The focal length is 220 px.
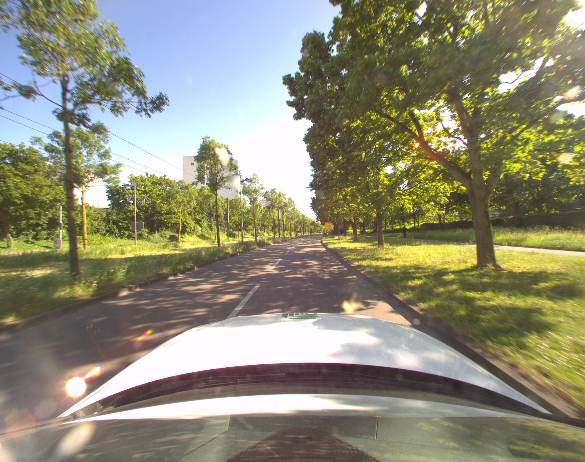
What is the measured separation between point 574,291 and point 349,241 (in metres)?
21.2

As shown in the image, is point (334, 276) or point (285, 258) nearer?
point (334, 276)

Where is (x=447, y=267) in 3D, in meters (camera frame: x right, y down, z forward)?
(5.06, 1.25, 7.35)

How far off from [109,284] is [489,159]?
11.4 meters

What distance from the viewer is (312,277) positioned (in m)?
7.32

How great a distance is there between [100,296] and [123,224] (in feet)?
127

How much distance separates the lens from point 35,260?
37.2 feet

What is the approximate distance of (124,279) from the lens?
6156 mm

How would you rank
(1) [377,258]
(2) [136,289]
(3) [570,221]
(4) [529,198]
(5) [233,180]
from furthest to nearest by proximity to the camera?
(4) [529,198]
(3) [570,221]
(5) [233,180]
(1) [377,258]
(2) [136,289]

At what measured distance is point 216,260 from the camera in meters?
11.6

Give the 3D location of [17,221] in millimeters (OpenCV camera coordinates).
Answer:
(-27801, -783, 21843)

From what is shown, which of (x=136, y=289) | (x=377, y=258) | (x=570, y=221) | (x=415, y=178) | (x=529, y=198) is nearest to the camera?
(x=136, y=289)

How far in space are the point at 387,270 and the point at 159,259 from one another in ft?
27.1

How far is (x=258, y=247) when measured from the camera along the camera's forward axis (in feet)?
69.5

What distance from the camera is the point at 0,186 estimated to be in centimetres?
1908

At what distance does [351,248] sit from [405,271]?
900 cm

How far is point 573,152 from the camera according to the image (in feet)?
22.7

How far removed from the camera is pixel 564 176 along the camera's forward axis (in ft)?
26.8

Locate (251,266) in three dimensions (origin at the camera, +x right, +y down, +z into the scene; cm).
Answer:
(-204, 165, 989)

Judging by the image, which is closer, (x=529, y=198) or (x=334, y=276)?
(x=334, y=276)

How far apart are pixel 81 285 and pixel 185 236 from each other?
46.4 metres

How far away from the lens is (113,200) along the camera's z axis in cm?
3956

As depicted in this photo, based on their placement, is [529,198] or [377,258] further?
[529,198]
